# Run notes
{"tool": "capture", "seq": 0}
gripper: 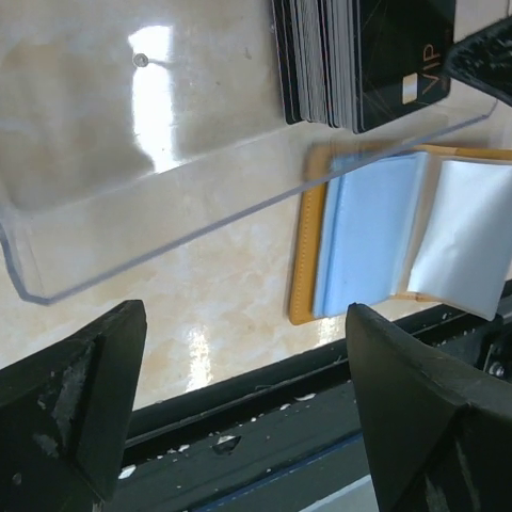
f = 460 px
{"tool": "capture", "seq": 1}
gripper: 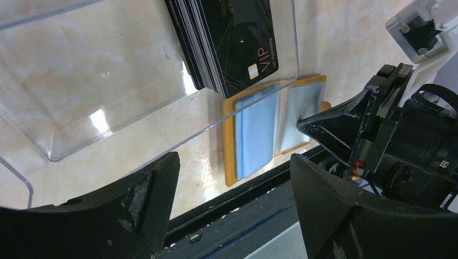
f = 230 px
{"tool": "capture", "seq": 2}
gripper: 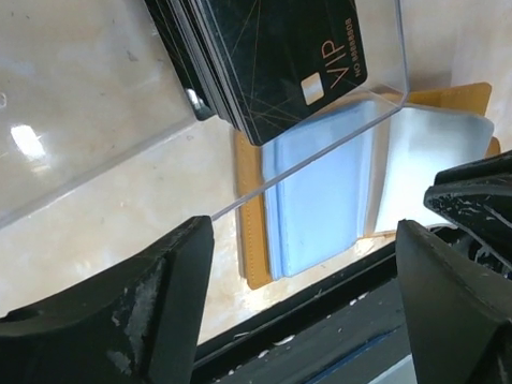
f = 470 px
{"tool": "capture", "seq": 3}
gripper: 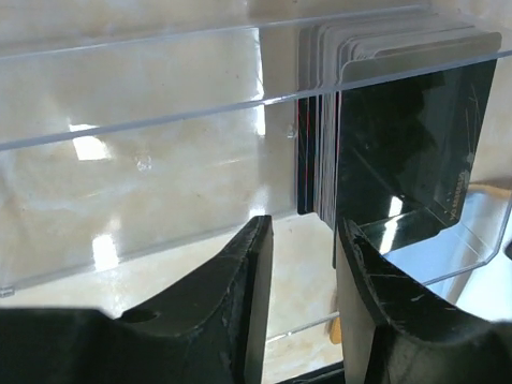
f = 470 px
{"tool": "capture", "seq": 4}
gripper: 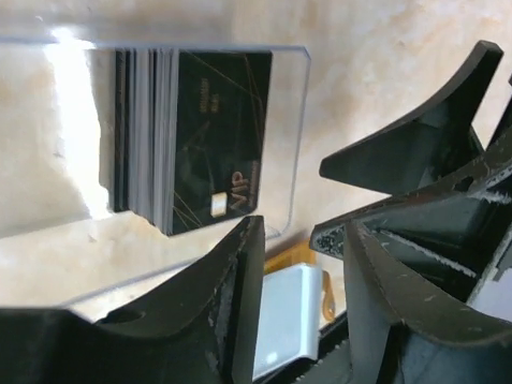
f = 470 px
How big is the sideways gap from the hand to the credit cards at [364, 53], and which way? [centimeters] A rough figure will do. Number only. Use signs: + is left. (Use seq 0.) -5
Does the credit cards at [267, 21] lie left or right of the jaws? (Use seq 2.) left
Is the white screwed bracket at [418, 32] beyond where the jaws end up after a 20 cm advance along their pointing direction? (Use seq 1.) No.
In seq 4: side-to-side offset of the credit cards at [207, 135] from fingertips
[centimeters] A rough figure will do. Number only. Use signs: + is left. +4
